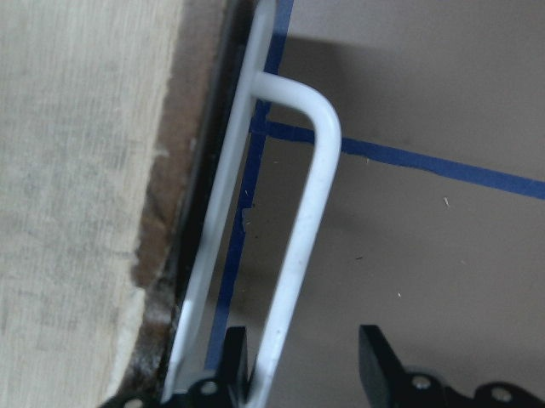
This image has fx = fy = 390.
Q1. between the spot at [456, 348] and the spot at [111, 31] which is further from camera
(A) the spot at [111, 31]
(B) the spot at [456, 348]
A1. (B) the spot at [456, 348]

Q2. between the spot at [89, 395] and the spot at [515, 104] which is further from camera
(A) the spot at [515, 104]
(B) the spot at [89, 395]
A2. (A) the spot at [515, 104]

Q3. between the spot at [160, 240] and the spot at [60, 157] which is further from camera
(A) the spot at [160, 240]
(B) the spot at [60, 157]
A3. (B) the spot at [60, 157]

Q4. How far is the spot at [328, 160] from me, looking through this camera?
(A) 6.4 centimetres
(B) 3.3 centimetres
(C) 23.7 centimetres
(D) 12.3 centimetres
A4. (D) 12.3 centimetres

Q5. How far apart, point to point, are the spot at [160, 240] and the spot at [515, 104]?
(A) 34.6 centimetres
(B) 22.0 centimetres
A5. (B) 22.0 centimetres

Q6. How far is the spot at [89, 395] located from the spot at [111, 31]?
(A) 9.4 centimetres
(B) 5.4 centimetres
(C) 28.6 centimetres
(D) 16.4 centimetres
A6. (D) 16.4 centimetres

